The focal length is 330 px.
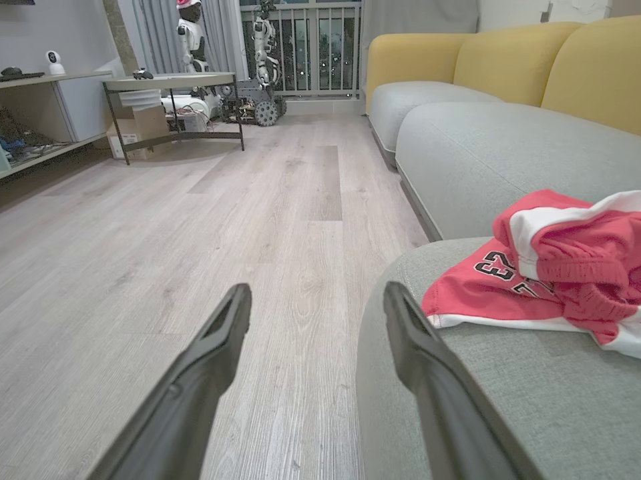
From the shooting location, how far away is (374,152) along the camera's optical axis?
2116mm

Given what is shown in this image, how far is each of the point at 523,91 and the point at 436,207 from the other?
3.431 ft

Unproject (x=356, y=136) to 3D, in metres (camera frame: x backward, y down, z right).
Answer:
(-2.504, -0.777, 0.274)

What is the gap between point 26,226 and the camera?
1315 mm

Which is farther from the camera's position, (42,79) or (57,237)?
(42,79)

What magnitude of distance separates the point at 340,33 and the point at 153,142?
231.3 centimetres

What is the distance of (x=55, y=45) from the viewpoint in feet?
6.710

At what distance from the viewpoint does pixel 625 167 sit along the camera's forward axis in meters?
0.625

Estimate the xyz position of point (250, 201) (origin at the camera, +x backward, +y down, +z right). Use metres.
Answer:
(-1.475, -0.172, -0.312)

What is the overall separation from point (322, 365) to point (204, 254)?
0.591 metres

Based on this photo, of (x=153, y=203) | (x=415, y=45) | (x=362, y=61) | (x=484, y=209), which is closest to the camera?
(x=484, y=209)

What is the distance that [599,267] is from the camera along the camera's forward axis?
23.0cm

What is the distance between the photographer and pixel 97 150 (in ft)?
7.666

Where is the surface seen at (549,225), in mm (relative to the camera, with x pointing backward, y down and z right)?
(-243, -10, 166)

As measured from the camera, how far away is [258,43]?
285.9 centimetres

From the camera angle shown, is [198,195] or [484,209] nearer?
[484,209]

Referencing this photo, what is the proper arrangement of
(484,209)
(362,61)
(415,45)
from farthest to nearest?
1. (362,61)
2. (415,45)
3. (484,209)

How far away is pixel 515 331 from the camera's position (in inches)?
10.81

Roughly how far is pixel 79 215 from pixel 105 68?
176.1cm

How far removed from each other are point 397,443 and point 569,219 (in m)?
0.214

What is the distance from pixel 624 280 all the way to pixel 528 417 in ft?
0.378

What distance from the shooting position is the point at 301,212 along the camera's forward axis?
135.8 cm

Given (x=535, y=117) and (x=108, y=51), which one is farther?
(x=108, y=51)
